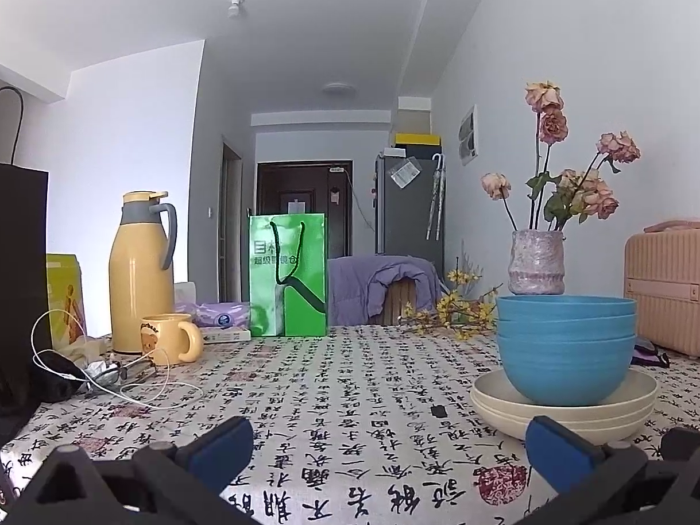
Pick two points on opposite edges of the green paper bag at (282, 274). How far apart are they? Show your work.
Real size ~ 16.7 cm
Edges: (250, 275), (326, 274)
Size in the image = sqrt((326 - 250)**2 + (275 - 274)**2) = 76 px
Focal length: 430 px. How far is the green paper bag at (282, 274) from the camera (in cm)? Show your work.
Distance from the camera = focal length * real size / size in the image = 430 * 16.7 / 76 = 94.5 cm
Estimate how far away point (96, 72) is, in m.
2.511
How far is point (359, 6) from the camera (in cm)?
234.9
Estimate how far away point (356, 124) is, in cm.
466.7
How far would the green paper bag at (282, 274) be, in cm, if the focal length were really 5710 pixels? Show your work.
Distance from the camera = focal length * real size / size in the image = 5710 * 16.7 / 76 = 1254.7 cm
